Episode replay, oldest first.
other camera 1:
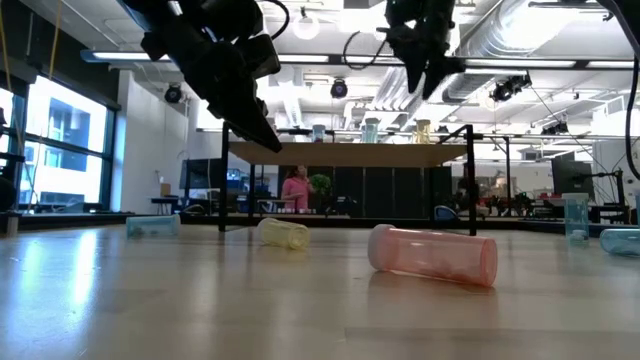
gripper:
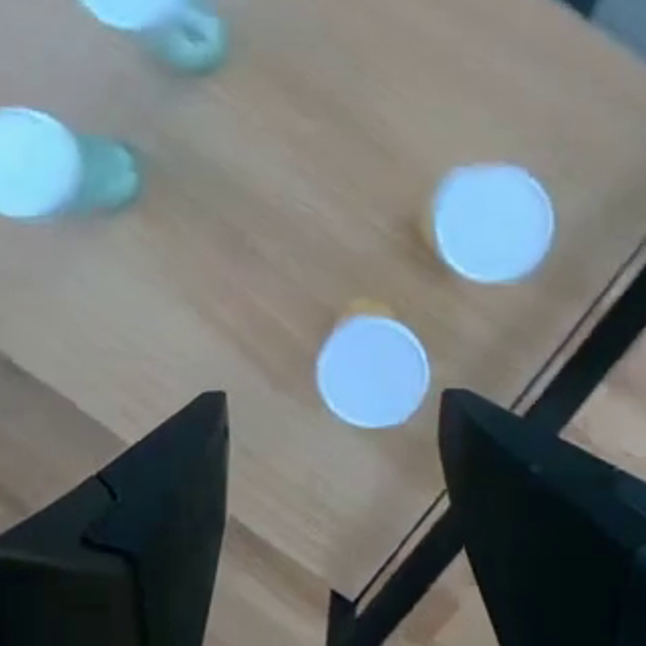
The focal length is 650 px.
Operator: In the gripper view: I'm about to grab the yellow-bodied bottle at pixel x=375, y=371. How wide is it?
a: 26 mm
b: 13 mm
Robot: a
